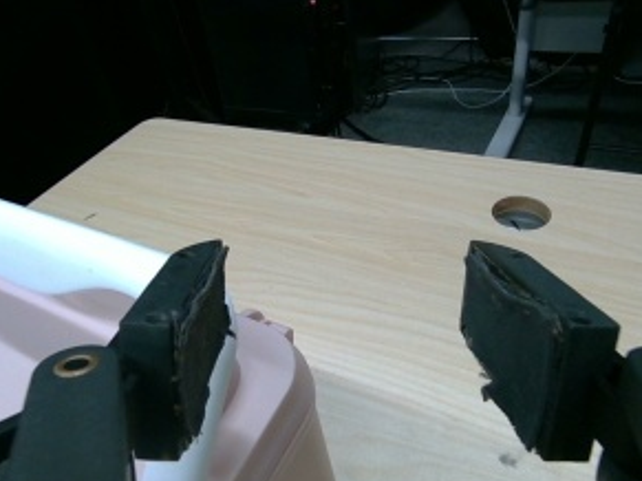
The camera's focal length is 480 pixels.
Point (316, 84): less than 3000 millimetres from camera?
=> yes
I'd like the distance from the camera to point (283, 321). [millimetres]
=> about 386 millimetres
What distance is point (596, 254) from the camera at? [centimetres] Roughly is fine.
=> about 39 centimetres
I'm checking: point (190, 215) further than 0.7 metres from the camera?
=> no
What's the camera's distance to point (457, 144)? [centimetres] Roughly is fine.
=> about 165 centimetres
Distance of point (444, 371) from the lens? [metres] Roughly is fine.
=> about 0.33 metres
